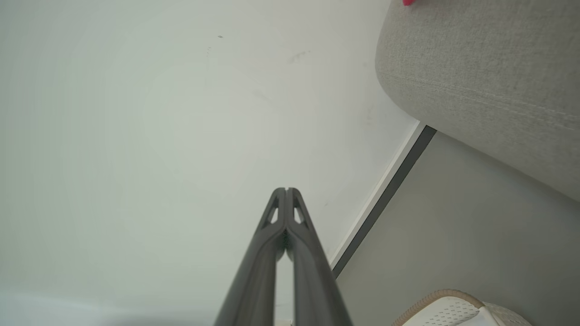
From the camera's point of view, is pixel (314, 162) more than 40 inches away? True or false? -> false
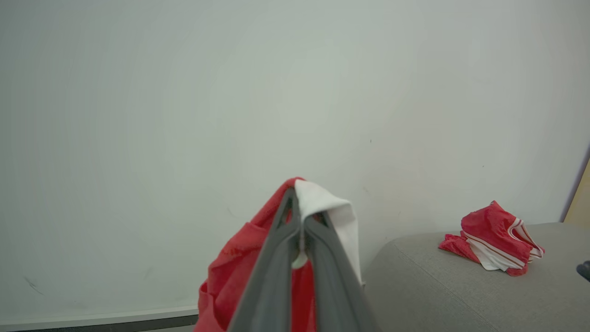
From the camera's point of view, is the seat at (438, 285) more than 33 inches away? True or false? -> false
